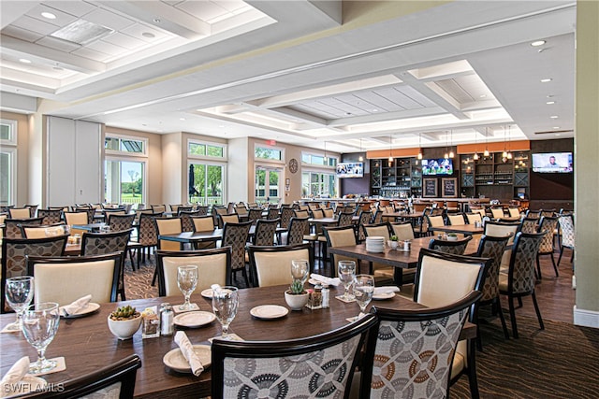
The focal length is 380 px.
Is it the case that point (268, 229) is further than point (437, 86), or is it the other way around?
point (437, 86)

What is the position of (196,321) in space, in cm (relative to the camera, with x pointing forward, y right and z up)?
(160, -44, -52)

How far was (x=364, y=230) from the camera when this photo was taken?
171 inches

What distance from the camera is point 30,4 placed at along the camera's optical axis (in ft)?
13.9

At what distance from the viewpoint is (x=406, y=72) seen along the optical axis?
632 cm

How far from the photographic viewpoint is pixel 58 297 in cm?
201

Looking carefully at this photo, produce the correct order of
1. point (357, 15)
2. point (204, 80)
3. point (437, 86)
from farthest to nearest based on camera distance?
point (437, 86) > point (204, 80) > point (357, 15)

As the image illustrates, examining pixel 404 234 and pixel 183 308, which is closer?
pixel 183 308

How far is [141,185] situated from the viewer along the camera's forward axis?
13.2m

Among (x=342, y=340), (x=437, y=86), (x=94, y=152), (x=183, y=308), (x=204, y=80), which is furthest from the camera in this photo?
(x=94, y=152)

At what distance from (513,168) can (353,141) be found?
6348 mm

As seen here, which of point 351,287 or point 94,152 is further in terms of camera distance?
point 94,152

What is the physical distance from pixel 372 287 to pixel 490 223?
412 centimetres

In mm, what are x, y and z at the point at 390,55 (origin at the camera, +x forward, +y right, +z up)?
(5160, 1239, 1957)

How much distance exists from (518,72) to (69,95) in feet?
28.1

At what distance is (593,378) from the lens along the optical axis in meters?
2.69

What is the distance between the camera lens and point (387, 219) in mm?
9898

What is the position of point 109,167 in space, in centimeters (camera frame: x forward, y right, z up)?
(1233, -618, 103)

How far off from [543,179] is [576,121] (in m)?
11.8

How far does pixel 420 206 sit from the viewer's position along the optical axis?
13.0 metres

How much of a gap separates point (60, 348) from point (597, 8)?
504cm

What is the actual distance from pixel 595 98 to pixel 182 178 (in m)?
11.6

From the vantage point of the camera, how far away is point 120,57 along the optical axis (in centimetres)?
666
